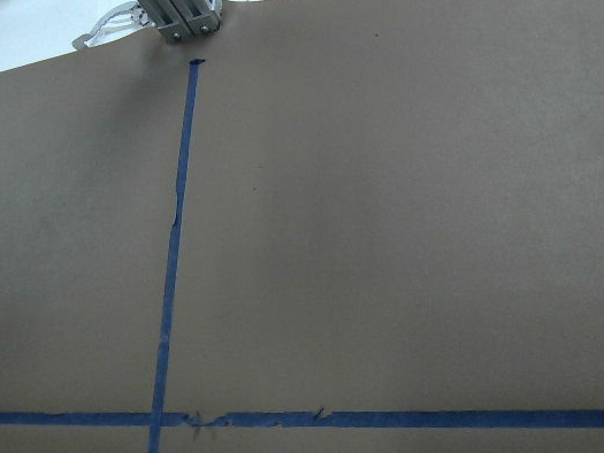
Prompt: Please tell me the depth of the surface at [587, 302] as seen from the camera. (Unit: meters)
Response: 0.342 m

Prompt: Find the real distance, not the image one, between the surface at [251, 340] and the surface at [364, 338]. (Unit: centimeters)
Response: 8.7 cm

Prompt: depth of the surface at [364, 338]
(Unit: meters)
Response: 0.378 m

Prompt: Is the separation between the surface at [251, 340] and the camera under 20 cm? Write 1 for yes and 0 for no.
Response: 0

